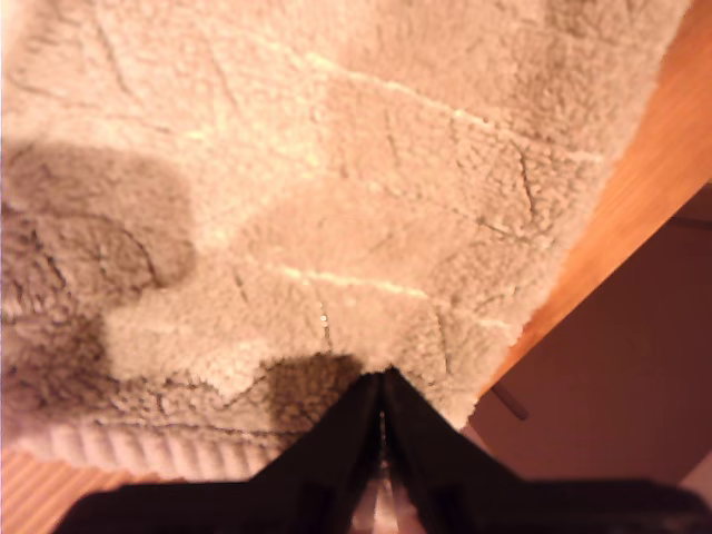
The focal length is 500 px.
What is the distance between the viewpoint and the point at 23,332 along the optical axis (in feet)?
0.335

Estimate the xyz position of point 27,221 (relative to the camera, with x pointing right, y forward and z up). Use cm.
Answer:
(-6.6, 9.8, 1.1)

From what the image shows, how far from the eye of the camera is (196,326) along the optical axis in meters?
0.112

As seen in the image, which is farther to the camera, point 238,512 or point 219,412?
point 219,412

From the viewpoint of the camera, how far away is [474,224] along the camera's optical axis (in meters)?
0.120

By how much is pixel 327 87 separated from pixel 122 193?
0.047 m

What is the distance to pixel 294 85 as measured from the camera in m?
0.104

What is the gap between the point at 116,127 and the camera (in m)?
0.100

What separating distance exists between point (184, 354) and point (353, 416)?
0.041 metres

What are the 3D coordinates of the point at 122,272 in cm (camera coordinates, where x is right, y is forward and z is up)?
(-5.1, 10.6, 0.1)

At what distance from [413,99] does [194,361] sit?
2.98 inches

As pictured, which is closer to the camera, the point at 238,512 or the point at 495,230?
the point at 238,512

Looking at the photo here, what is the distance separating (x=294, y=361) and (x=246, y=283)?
0.022m

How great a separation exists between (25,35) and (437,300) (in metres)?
0.098

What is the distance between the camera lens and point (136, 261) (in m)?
0.106

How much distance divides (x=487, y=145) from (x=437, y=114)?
0.014 m

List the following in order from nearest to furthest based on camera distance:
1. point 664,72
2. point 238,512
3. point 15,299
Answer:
point 238,512 → point 15,299 → point 664,72

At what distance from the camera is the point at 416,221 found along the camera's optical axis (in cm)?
11.8

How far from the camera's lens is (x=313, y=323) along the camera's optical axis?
0.382ft

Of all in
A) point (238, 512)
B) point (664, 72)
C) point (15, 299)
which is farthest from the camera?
point (664, 72)

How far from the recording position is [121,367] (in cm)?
10.9

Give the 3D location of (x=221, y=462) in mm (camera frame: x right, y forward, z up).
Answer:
(-35, 119, -44)
